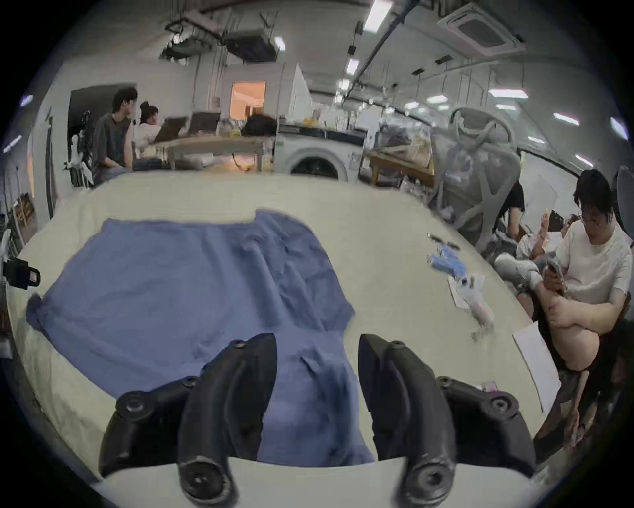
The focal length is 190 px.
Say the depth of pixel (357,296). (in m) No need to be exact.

0.29

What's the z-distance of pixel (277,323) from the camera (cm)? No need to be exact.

22

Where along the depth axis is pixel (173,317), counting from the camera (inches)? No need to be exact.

8

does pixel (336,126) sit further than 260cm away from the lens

no

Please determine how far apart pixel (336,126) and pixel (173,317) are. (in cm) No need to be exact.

134

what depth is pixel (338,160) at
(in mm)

1152

